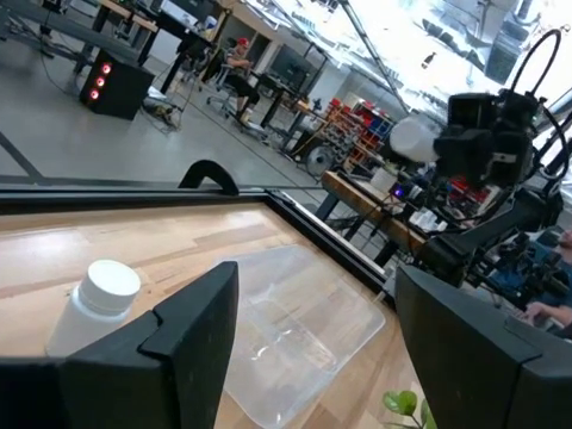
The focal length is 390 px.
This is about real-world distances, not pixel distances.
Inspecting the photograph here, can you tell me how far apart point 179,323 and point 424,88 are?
4814mm

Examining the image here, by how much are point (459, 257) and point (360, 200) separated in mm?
1066

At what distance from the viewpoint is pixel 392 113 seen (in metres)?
4.50

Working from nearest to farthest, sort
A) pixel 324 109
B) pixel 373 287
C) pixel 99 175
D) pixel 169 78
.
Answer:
1. pixel 373 287
2. pixel 99 175
3. pixel 169 78
4. pixel 324 109

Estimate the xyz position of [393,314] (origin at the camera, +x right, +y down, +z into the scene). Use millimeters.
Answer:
(199, 184, 710)

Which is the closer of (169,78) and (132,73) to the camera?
(132,73)

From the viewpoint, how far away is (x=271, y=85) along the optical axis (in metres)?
4.67

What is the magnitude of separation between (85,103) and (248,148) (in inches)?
81.64

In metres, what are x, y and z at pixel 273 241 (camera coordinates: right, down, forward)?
(-0.022, 0.048, 0.686)

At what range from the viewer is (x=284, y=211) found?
0.84m

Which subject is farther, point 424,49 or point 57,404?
point 424,49

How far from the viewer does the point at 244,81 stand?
464.4cm

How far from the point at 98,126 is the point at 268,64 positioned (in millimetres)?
2419

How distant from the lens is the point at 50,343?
264 mm

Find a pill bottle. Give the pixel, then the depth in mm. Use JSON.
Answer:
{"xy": [98, 303], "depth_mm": 249}

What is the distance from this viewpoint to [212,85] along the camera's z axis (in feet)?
15.71

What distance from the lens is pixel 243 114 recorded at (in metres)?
4.73

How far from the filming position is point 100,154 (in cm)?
263.4
